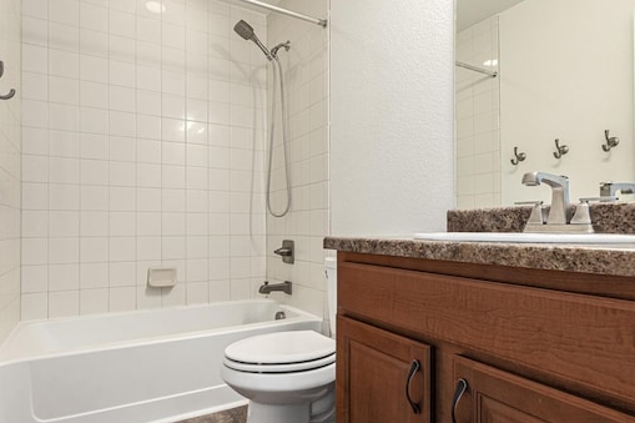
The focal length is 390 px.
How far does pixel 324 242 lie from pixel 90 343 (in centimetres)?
169

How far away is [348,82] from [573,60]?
1.00 meters

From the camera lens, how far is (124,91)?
229 centimetres

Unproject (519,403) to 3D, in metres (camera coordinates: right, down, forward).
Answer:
(0.33, 0.32, 0.67)

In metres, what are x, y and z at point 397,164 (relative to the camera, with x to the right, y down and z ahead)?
(0.33, -0.20, 1.66)

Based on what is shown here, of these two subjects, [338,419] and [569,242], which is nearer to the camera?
[569,242]

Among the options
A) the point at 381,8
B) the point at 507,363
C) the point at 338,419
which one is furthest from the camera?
the point at 381,8

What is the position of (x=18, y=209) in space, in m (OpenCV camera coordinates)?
(-1.55, -0.01, 1.93)

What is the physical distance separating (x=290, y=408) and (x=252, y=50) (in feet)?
7.53

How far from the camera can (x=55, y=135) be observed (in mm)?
2087

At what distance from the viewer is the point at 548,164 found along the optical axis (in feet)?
3.98

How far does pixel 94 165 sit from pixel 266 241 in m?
1.19

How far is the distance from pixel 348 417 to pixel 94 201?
74.5 inches

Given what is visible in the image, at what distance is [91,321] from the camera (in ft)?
6.95

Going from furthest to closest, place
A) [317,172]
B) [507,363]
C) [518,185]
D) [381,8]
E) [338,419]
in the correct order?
[317,172], [381,8], [518,185], [338,419], [507,363]

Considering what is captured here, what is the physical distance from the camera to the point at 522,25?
1.31m

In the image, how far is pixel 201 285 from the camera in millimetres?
2507

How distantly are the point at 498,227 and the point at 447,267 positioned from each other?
0.56 meters

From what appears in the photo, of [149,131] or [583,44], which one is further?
[149,131]

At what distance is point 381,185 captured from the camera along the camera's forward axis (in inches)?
68.9

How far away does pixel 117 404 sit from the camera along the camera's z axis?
163cm

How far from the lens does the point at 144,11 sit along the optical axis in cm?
236

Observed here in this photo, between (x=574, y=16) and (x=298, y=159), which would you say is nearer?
(x=574, y=16)
